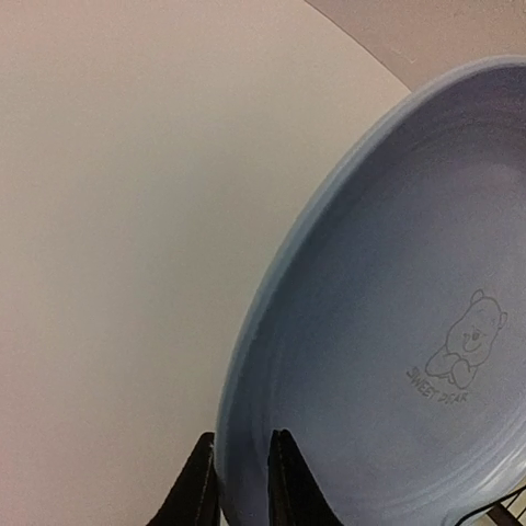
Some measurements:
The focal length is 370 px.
distance left right from fingers to the blue plate at (432,328)? Report lengths in cm.
Looks like 6.4 cm right.
If the end effector travels 8 cm straight along where it's pointed, does it stop short of the blue plate at (432,328)? (Y/N)
N
